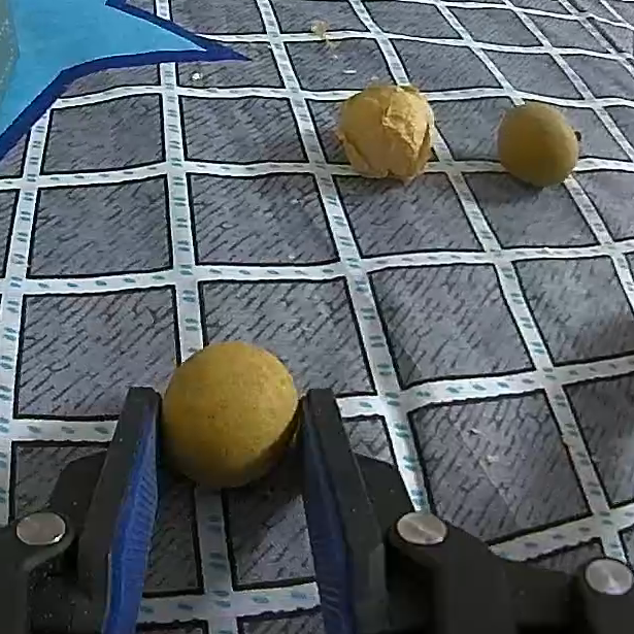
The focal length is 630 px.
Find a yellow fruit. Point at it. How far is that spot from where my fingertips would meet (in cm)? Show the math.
Where the fingertips would meet: at (225, 416), depth ≈ 13.1 cm
Yellow fruit: at (229, 401), depth ≈ 10.8 cm
Ahead = object depth - fingertip depth = 10.8 - 13.1 = -2.3 cm
Right of the fingertips ≈ 0.1 cm
Down from the fingertips ≈ -0.9 cm
Straight-line distance = √(ahead² + right² + down²) = √((-2.3)² + 0.1² + (-0.9)²) = 2.5 cm
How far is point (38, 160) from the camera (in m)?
0.184
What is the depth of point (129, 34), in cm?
23.0
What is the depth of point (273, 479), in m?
0.121
